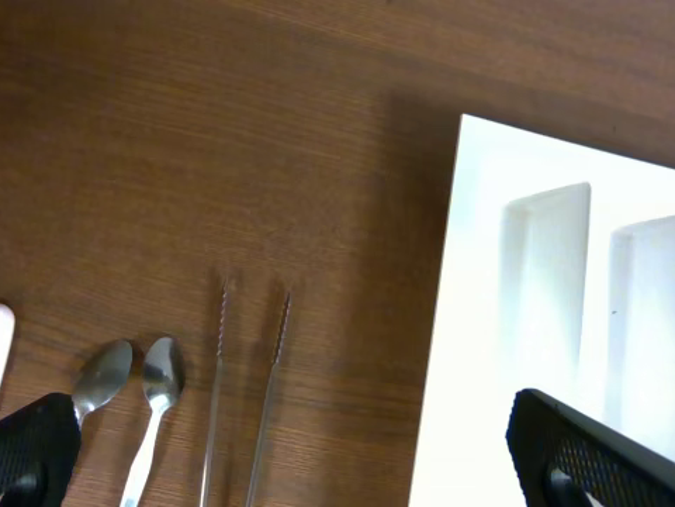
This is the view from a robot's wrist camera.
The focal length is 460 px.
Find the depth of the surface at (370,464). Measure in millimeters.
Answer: ~287 mm
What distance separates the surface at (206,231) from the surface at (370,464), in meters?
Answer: ~0.181 m
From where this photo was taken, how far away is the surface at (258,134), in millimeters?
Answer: ~316 mm
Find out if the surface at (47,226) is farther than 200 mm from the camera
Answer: yes
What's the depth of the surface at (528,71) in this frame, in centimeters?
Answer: ~37.4 cm
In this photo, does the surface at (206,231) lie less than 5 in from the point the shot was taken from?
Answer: no
